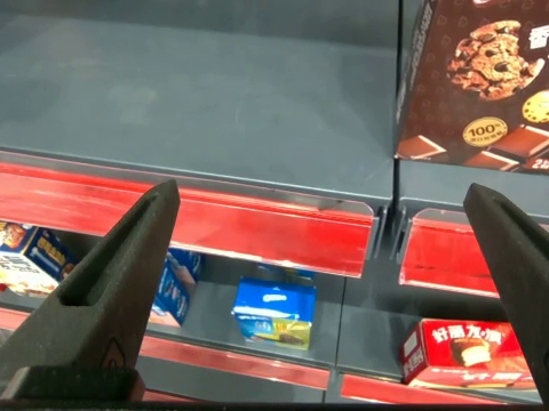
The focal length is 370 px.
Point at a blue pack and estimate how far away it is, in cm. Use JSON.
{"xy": [272, 312], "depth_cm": 45.3}
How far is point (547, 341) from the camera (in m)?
0.08
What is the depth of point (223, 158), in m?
0.22
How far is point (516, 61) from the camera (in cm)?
15.4
